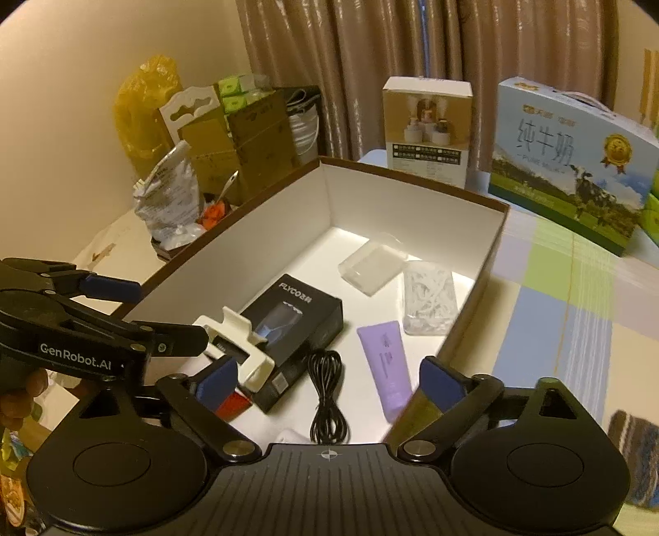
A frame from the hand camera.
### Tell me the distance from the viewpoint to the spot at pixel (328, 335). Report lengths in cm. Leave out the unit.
30.9

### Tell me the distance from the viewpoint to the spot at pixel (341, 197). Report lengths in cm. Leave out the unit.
40.5

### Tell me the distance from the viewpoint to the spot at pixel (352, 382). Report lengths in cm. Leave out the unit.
28.8

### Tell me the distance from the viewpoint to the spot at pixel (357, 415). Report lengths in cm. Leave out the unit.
26.4

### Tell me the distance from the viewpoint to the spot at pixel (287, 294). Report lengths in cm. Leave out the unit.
31.8

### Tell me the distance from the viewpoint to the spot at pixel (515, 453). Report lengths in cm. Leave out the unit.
4.9

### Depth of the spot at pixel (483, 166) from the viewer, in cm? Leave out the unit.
121.3

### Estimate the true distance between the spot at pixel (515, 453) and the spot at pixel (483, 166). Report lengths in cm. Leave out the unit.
146.2

